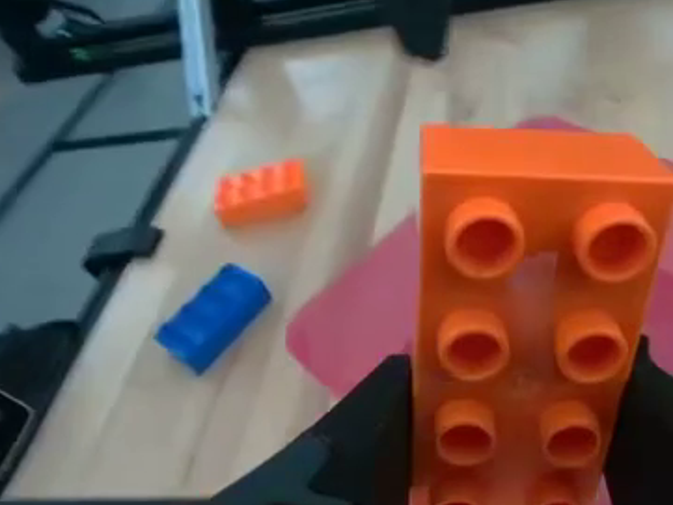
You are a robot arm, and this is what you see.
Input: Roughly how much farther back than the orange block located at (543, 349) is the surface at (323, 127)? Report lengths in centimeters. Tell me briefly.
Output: Estimated 41.8 centimeters.
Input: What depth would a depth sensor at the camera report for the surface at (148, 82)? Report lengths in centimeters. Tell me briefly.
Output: Depth: 284.5 centimeters.
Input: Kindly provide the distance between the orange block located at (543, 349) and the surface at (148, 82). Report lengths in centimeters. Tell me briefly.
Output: It's about 298.4 centimeters.
